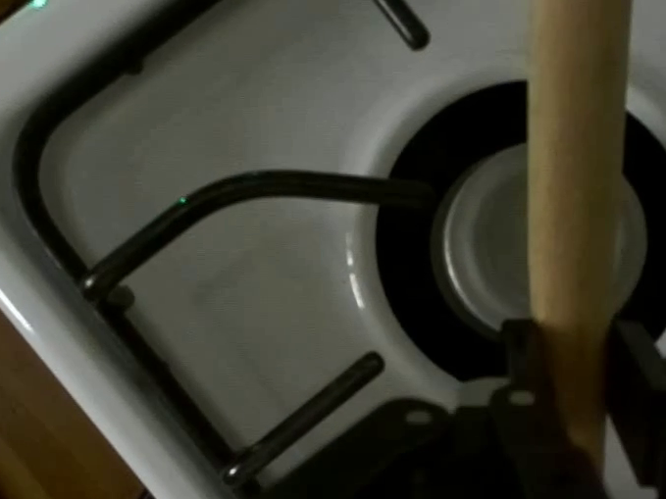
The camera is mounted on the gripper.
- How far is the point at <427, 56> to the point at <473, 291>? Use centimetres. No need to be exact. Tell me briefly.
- 8 centimeters or so.
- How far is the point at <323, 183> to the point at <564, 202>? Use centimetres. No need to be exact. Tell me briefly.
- 6 centimeters or so.
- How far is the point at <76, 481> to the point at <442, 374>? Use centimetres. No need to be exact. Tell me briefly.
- 115 centimeters or so.
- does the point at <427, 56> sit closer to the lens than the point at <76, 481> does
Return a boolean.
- true
